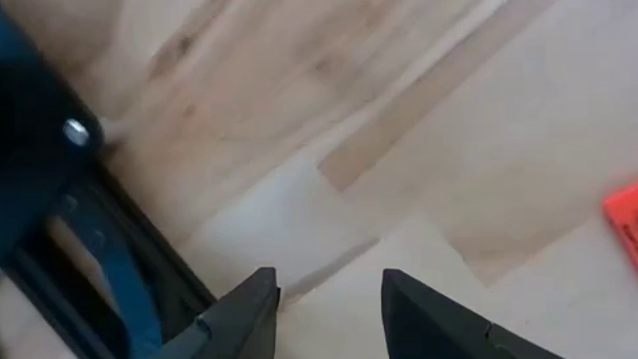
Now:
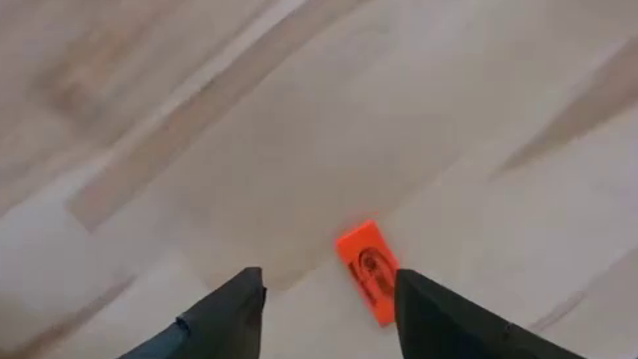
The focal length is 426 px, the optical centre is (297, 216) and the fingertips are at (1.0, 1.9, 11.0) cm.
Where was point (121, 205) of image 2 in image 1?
[370, 165]
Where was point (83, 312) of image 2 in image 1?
[323, 271]
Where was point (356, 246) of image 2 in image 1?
[631, 206]
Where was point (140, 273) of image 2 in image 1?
[383, 233]
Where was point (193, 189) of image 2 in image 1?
[442, 147]
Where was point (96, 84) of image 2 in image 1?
[352, 49]
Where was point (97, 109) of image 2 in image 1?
[353, 72]
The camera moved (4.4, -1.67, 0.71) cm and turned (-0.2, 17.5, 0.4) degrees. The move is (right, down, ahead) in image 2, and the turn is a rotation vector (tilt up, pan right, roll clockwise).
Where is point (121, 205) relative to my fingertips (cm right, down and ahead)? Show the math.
Match in image 1: (370, 165)
Lens distortion: small
With the camera's turn undone = (370, 165) rotated by (0.2, -17.5, -0.4) degrees = (238, 164)
Shift in x = 238 - 121 = 117 px
Pixels from centre = 238 - 297 = -59 px
Depth = (focal length · move right - pixels from centre · move ahead) / shift = (426 · 4.4 - (-59) · 0.71) / 117 = (1874.4 - (-41.89)) / 117 = 1916.29 / 117 = 16.4 cm
Right of the camera = (x - centre x) · depth / focal length = (121 - 297) · 16.4 / 426 = -6.8 cm
Down from the camera = (y - centre y) · depth / focal length = (205 - 216) · 16.4 / 426 = -0.4 cm
Offset = (right, down, depth) - fingertips = (-6.8, -0.4, 16.4) - (1.0, 1.9, 11.0) = (-7.8, -2.3, 5.4) cm
If I closed now, would that point be between the fingertips? no
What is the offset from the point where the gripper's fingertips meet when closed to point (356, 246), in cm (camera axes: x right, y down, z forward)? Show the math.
Match in image 1: (631, 206)
Lens distortion: small
With the camera's turn undone = (631, 206) rotated by (0.2, -17.5, -0.4) degrees = (457, 205)
Shift in x = 457 - 356 = 101 px
Pixels from centre = 457 - 297 = 160 px
Depth = (focal length · move right - pixels from centre · move ahead) / shift = (426 · 4.4 - 160 · 0.71) / 101 = (1874.4 - 113.6) / 101 = 1760.8 / 101 = 17.4 cm
Right of the camera = (x - centre x) · depth / focal length = (356 - 297) · 17.4 / 426 = 2.4 cm
Down from the camera = (y - centre y) · depth / focal length = (246 - 216) · 17.4 / 426 = 1.2 cm
Offset = (right, down, depth) - fingertips = (2.4, 1.2, 17.4) - (1.0, 1.9, 11.0) = (1.4, -0.7, 6.4) cm
If I closed now, would that point be between the fingertips? no
